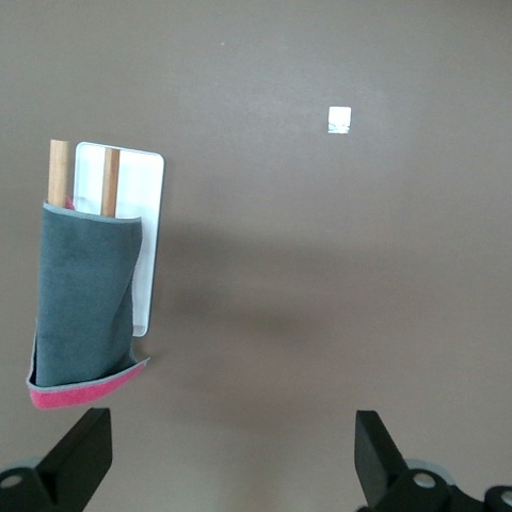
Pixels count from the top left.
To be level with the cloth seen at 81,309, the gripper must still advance 0.262 m.
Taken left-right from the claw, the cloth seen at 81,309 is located 0.176 m to the left.
